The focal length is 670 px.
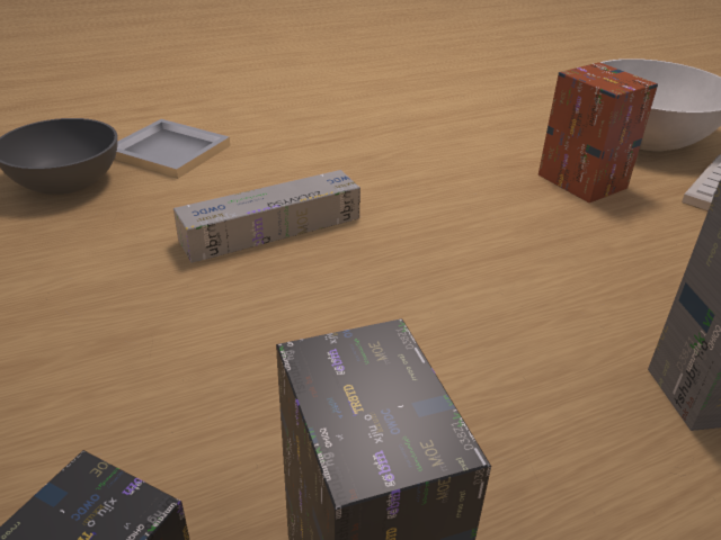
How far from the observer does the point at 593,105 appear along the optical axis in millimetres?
697

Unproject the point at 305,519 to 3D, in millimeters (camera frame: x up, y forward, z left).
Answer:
(-118, 318, 26)

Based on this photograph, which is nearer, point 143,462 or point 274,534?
point 274,534

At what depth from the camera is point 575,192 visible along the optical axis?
754 millimetres

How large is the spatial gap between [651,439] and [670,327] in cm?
8.3

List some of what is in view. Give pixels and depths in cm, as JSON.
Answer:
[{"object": "box", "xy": [374, 441], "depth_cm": 26.8}, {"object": "tray", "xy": [170, 147], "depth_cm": 82.1}, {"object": "bowl", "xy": [59, 150], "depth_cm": 77.6}]

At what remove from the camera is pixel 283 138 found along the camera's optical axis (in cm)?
85.7

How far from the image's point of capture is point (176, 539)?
0.339m

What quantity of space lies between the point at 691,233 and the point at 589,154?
13.2 centimetres

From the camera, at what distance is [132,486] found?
1.109 feet

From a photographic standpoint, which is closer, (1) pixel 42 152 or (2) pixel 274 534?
(2) pixel 274 534

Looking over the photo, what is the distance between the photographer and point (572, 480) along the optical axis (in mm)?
443

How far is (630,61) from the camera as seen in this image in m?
0.919

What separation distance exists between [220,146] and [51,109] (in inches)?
10.82

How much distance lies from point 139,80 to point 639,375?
0.820 meters

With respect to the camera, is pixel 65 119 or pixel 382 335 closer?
pixel 382 335

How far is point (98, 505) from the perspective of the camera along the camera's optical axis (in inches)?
12.94

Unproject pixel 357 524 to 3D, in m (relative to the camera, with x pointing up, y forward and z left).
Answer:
(-0.096, 0.253, 0.001)
